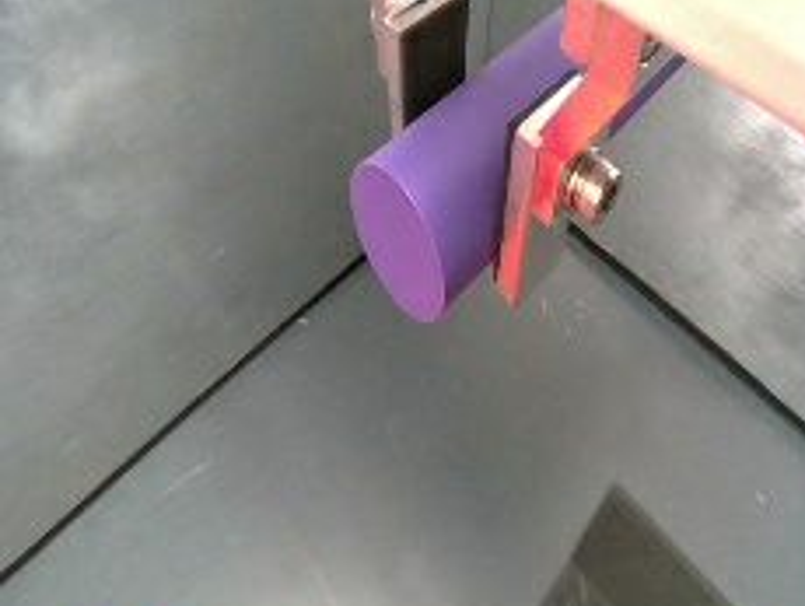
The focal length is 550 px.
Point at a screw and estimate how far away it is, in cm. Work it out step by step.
Position in the image: (593, 183)
Edge pixels: (569, 169), (614, 202)
Size in the image = √((614 − 569)² + (202 − 169)²) = 56 px
Physical size ≈ 1.2 cm
Distance = focal length × physical size / size in the image = 550 × 1.2 / 56 = 11.8 cm
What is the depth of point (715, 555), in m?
0.30
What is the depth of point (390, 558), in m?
0.30
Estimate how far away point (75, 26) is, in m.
0.30
